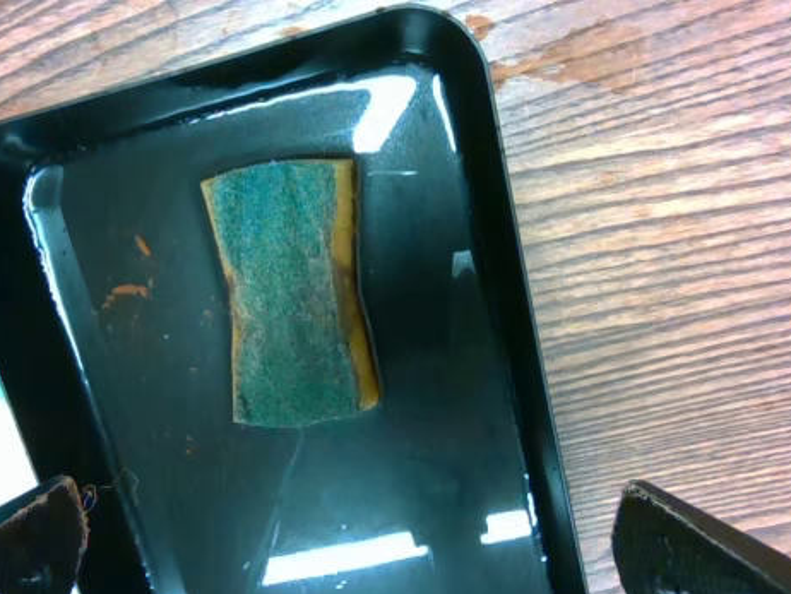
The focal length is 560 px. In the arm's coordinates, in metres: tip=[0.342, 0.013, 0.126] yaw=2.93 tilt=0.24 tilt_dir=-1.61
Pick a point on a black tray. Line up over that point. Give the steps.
Black tray: at (231, 497)
Going straight down, the gripper lands at: (360, 342)
Gap right in the image ≈ -0.056 m
Gap up in the image ≈ -0.076 m
Image right, in the arm's axes = (cos(yaw), sin(yaw)) = (cos(2.93), sin(2.93)) = (-0.978, 0.210)
Image up, in the arm's axes = (-sin(yaw), cos(yaw)) = (-0.210, -0.978)
Move = gap right × image right + gap up × image up = -0.056 × (-0.978, 0.210) + (-0.076) × (-0.210, -0.978) = (0.071, 0.063) m
New position = tip + move = (0.342, 0.013) + (0.071, 0.063) = (0.413, 0.076) m
Distance to move = √(0.071² + 0.063²) = 0.095 m
Lined up already (within 0.02 m)? 0.095 ≥ 0.02, so no
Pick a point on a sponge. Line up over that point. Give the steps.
Sponge: at (279, 204)
Going straight down, the gripper lands at: (360, 342)
Gap right in the image ≈ -0.028 m
Gap up in the image ≈ 0.050 m
Image right, in the arm's axes = (cos(yaw), sin(yaw)) = (cos(2.93), sin(2.93)) = (-0.978, 0.210)
Image up, in the arm's axes = (-sin(yaw), cos(yaw)) = (-0.210, -0.978)
Move = gap right × image right + gap up × image up = -0.028 × (-0.978, 0.210) + 0.050 × (-0.210, -0.978) = (0.017, -0.055) m
New position = tip + move = (0.342, 0.013) + (0.017, -0.055) = (0.359, -0.042) m
Distance to move = √(0.017² + (-0.055)²) = 0.058 m
Lined up already (within 0.02 m)? 0.058 ≥ 0.02, so no
